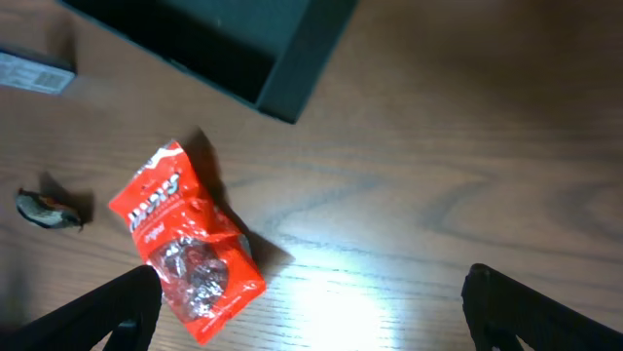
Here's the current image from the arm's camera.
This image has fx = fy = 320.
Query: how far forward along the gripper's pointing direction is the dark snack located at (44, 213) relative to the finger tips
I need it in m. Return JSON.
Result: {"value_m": 0.203}
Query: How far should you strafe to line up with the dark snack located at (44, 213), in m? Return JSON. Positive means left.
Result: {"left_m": 0.274}
